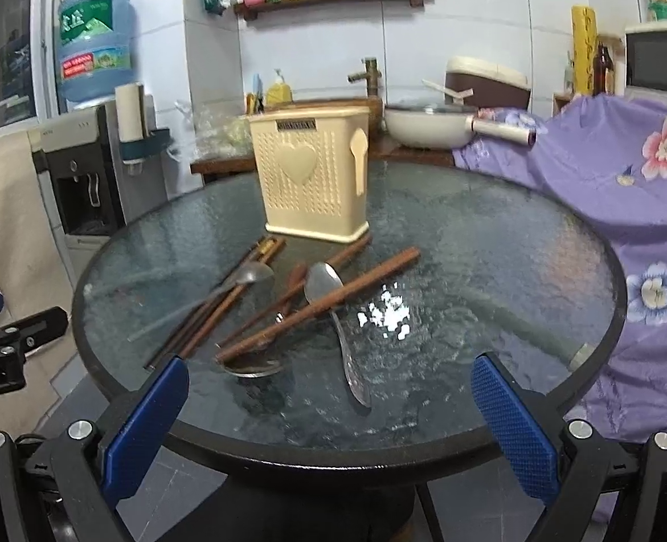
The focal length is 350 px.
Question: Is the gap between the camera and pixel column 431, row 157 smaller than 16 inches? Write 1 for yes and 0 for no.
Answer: 0

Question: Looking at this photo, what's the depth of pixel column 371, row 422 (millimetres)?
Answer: 204 millimetres

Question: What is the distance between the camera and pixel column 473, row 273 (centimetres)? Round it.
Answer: 35 centimetres

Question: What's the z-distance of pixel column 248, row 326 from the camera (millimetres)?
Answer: 283 millimetres

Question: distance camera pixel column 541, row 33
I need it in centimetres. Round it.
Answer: 95 centimetres

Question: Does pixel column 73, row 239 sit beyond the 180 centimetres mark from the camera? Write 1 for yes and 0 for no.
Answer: 0

